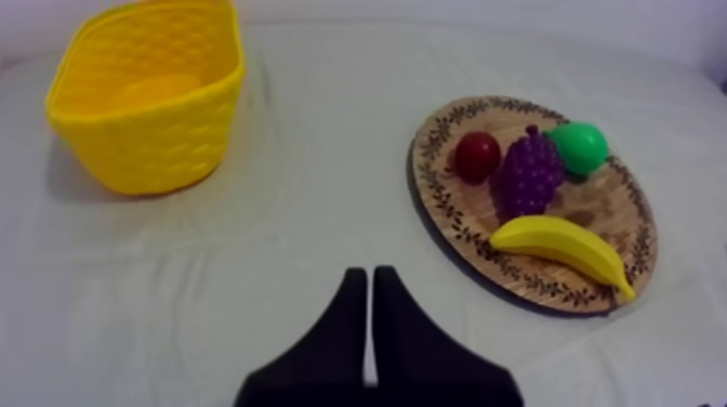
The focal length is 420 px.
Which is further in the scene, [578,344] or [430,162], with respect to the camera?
[430,162]

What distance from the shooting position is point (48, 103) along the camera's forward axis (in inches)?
11.30

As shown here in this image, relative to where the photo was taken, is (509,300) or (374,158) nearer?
(509,300)

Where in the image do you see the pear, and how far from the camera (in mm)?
(579,148), 448 mm

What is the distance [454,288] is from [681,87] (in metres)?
0.724

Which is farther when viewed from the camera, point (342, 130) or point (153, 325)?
point (342, 130)

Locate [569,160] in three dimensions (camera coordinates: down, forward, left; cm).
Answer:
(-5.5, 45.7, -24.7)

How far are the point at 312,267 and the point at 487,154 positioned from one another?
0.705 ft

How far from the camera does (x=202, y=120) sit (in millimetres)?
333

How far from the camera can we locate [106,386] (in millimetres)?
282

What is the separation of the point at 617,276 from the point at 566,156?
176mm

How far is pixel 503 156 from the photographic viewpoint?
0.463m

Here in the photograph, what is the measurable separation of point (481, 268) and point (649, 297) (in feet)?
0.638

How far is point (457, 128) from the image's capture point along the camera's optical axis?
47.5 centimetres

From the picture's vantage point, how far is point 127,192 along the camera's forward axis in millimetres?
367

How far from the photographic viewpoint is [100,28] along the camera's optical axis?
380 mm

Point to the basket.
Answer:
(153, 103)

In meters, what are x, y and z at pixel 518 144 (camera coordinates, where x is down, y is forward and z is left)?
(-0.066, 0.421, -0.165)

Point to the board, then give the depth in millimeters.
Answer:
[606, 217], 415 millimeters

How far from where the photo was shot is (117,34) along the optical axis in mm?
402
